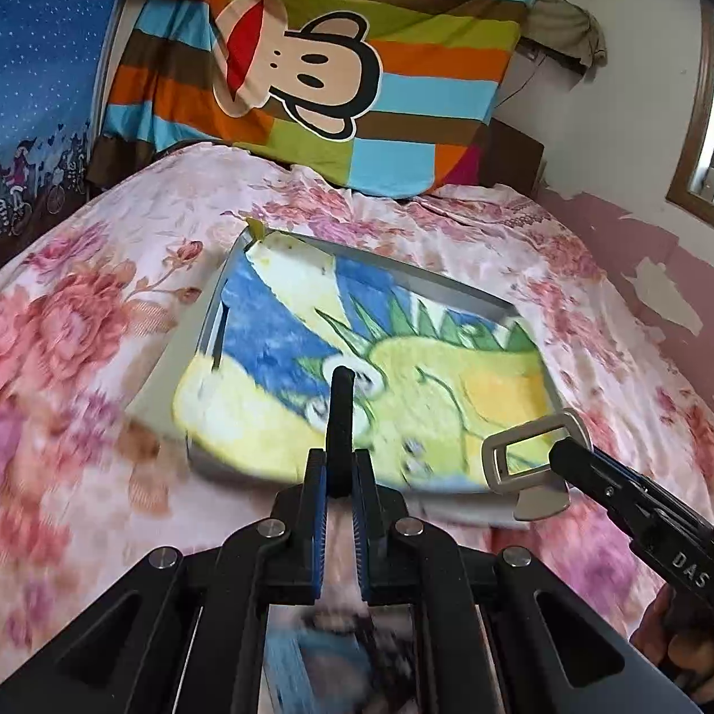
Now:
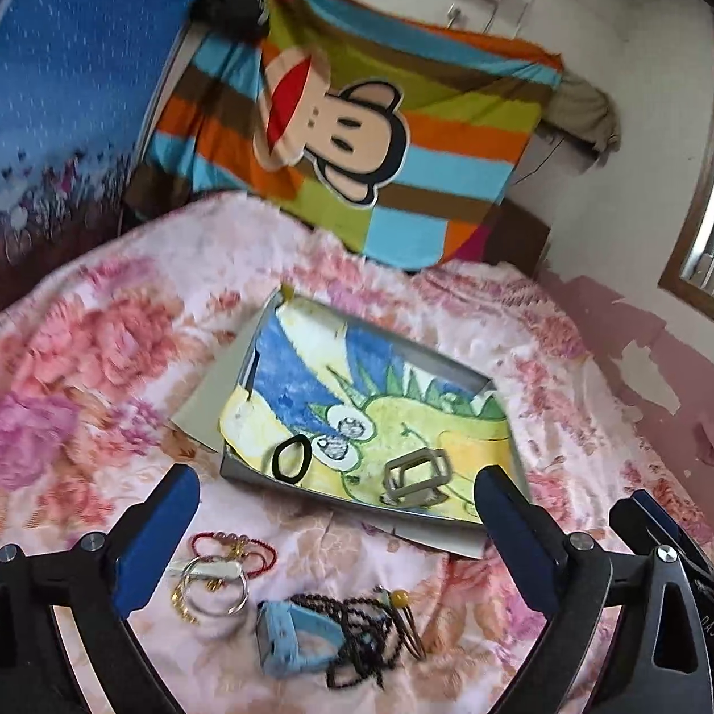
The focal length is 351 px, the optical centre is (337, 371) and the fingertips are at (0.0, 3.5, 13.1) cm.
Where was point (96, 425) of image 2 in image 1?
[43, 435]
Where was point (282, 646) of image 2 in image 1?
[291, 698]
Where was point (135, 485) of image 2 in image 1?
[86, 507]
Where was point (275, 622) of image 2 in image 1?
[280, 666]
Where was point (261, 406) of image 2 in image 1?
[234, 373]
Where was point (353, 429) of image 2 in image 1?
[358, 384]
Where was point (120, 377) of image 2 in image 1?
[69, 369]
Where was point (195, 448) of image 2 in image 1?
[158, 442]
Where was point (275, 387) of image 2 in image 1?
[252, 345]
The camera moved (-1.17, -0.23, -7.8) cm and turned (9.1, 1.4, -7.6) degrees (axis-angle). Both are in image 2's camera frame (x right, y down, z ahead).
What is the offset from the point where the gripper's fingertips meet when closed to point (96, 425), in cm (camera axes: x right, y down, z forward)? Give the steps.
Match in image 1: (43, 435)
Lens distortion: too large to triangulate
Depth: about 24.2 cm
Right of the camera: about -20.2 cm
Down from the camera: about 4.5 cm
Offset = (right, down, depth) - fingertips = (-20.2, 4.5, 24.2) - (0.0, 3.5, 13.1) = (-20.2, 1.0, 11.1) cm
Between the fingers? no
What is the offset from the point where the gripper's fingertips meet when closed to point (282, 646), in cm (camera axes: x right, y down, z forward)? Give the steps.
Match in image 1: (291, 698)
Lens distortion: too large to triangulate
Depth: about 16.1 cm
Right of the camera: about -3.3 cm
Down from the camera: about 16.5 cm
Offset = (right, down, depth) - fingertips = (-3.3, 16.5, 16.1) - (0.0, 3.5, 13.1) = (-3.3, 13.0, 3.0) cm
Between the fingers? no
